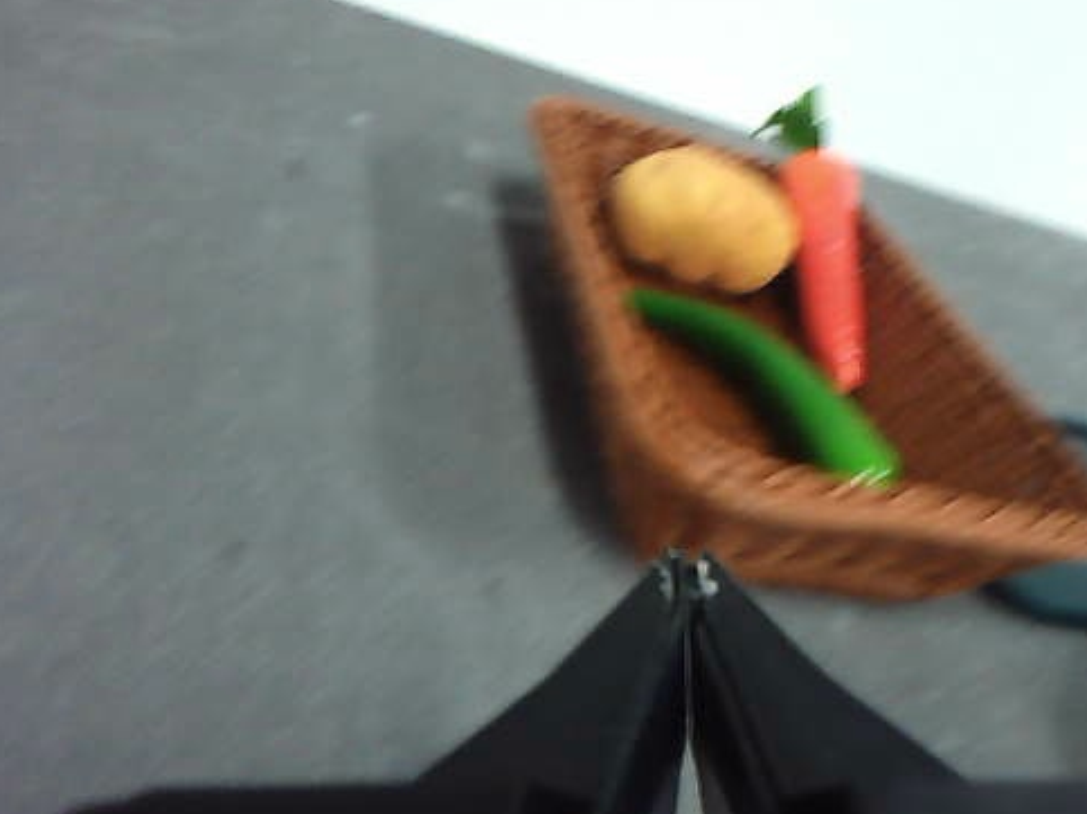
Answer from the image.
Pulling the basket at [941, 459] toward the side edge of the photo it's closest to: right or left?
right
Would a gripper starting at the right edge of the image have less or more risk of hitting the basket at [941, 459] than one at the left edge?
more
